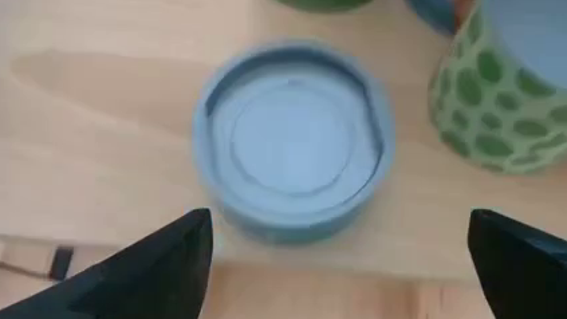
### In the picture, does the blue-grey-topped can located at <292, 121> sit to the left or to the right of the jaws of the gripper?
left

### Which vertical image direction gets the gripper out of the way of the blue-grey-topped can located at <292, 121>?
down

